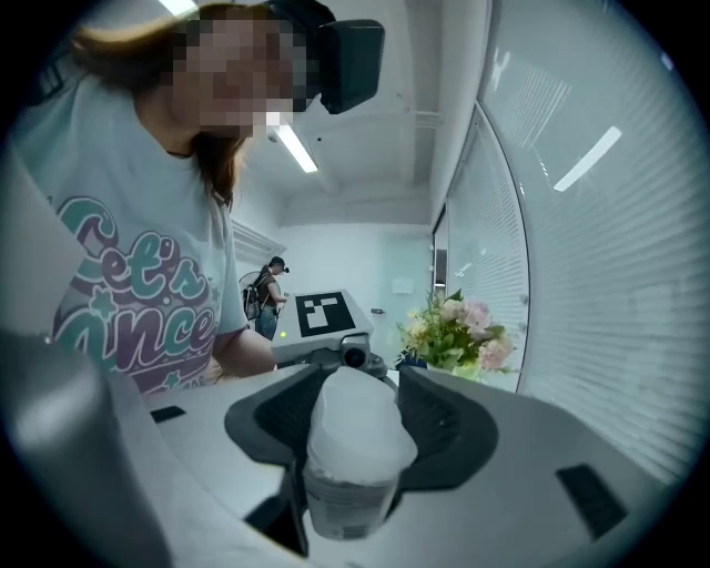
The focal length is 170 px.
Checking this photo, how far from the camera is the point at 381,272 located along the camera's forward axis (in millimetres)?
2557

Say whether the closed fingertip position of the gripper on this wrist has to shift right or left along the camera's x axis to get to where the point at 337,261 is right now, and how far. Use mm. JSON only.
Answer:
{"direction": "left", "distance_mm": 361}

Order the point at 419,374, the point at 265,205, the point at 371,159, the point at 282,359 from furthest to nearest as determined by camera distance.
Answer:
1. the point at 265,205
2. the point at 371,159
3. the point at 282,359
4. the point at 419,374

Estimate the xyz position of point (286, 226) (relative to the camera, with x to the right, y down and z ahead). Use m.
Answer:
(-1.480, -1.182, 3.134)

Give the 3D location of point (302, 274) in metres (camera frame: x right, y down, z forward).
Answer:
(-1.030, -0.190, 2.902)

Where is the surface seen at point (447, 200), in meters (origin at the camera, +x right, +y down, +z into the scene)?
(0.960, -0.932, 1.601)

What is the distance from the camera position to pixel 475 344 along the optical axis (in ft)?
0.799

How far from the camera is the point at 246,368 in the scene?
0.252 meters

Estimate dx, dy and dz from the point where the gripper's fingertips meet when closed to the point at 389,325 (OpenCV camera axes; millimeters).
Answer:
(452, 547, 2318)

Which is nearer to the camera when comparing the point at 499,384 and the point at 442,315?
the point at 442,315

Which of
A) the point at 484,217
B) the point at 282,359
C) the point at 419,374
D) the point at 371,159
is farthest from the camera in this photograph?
the point at 371,159

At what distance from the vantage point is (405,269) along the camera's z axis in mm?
2468

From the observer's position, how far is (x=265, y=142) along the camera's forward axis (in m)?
1.883

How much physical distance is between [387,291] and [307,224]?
1949 millimetres

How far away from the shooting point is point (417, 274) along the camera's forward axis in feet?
7.916

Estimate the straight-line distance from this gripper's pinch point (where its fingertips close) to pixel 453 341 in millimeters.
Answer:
241

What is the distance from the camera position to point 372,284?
256.7 centimetres

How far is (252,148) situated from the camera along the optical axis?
6.386ft

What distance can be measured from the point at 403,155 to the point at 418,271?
1763mm

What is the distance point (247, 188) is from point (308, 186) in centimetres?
114.0

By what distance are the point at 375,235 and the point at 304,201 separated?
1717 mm

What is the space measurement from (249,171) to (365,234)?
7.843 feet

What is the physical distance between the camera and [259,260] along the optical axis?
305.7 cm

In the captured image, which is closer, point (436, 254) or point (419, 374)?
point (419, 374)

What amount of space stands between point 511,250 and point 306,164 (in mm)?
2398

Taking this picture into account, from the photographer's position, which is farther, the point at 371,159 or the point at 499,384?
the point at 371,159

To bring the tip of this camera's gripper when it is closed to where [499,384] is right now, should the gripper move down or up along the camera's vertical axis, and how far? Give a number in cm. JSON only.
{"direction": "down", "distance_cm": 34.7}
